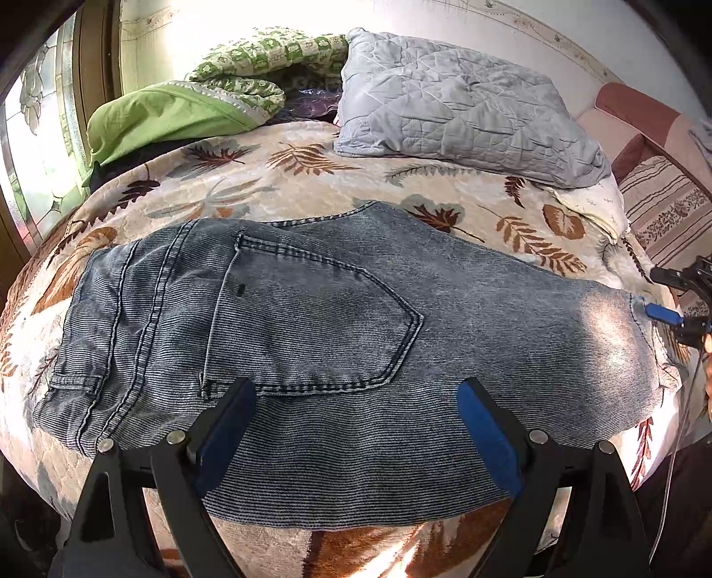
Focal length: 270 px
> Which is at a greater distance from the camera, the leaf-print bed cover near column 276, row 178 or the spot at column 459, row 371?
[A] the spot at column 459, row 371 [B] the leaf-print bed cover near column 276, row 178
[B] the leaf-print bed cover near column 276, row 178
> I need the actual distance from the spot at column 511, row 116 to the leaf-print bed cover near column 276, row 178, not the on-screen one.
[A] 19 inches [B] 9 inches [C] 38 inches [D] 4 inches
[A] 19 inches
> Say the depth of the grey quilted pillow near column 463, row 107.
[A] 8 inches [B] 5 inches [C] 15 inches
[C] 15 inches
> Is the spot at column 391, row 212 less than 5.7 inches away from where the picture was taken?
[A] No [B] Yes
[A] No
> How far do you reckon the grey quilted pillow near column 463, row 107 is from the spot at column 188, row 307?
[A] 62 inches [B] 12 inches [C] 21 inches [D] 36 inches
[C] 21 inches
